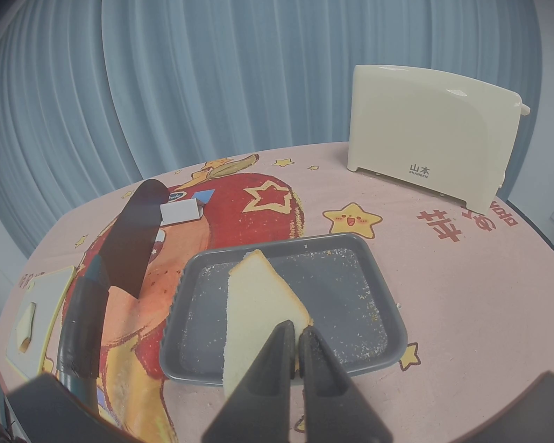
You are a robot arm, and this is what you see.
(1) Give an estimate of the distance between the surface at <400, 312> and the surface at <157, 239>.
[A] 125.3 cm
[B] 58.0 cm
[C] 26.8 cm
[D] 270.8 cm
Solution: [C]
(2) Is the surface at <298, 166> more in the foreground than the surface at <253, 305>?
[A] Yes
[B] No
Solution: [B]
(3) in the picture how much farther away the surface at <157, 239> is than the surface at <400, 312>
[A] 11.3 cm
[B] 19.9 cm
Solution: [A]
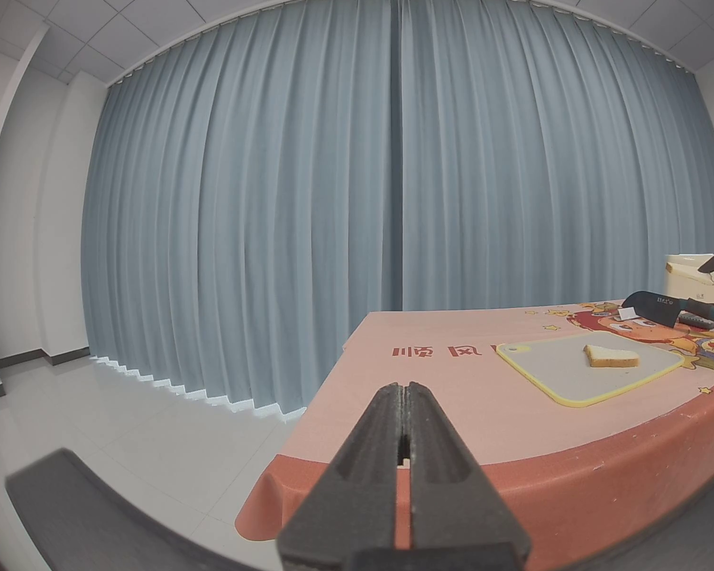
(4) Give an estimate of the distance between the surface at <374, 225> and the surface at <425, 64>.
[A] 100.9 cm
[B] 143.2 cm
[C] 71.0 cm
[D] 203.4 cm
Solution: [A]
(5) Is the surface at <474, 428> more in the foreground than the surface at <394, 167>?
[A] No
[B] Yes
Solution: [B]
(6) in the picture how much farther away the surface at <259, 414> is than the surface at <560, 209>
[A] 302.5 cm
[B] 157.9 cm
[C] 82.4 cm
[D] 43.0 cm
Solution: [D]
